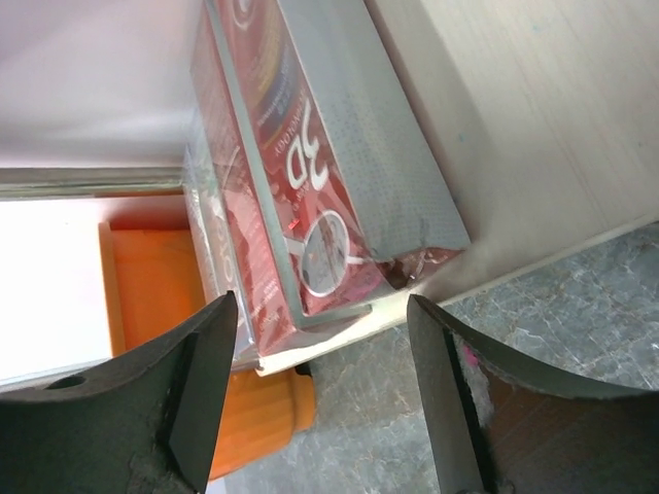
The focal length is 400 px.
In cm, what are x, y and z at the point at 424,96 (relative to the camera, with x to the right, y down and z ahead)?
(3.4, -5.3, 14.0)

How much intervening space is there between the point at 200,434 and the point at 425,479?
21.0cm

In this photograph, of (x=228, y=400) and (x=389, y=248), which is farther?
(x=228, y=400)

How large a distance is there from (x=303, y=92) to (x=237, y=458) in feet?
1.082

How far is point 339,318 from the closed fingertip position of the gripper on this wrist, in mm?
27

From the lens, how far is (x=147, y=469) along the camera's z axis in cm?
7.5

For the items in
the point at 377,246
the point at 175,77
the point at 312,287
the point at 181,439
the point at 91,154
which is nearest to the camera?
the point at 181,439

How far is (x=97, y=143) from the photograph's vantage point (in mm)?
311

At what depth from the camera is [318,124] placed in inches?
5.12

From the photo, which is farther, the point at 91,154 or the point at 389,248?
the point at 91,154

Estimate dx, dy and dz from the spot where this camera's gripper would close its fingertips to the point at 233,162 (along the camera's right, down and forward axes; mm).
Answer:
(-47, -65, 58)

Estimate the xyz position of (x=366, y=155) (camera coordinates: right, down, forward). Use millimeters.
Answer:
(12, -29, 125)

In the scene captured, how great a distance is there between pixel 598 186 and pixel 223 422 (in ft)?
1.083

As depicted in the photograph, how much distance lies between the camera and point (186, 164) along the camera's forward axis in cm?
32.3

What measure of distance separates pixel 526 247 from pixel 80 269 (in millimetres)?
527

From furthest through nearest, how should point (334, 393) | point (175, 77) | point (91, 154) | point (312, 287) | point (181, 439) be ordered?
1. point (334, 393)
2. point (91, 154)
3. point (175, 77)
4. point (312, 287)
5. point (181, 439)

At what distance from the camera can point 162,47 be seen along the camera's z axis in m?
0.254

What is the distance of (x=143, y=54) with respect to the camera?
25.5 cm

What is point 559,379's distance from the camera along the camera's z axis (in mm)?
73

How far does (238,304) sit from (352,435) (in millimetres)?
182

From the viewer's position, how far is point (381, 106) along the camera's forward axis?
137 mm

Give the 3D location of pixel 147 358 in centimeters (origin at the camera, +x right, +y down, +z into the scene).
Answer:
(-4.0, 2.4, 8.8)

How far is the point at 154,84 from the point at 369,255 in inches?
9.45

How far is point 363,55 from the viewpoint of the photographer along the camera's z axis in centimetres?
14.5

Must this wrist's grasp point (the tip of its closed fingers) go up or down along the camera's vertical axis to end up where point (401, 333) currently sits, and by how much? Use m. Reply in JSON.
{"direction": "down", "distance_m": 0.037}

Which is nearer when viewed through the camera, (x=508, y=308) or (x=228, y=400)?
(x=508, y=308)

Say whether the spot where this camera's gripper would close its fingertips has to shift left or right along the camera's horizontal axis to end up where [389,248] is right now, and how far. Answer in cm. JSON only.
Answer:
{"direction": "right", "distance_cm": 2.0}
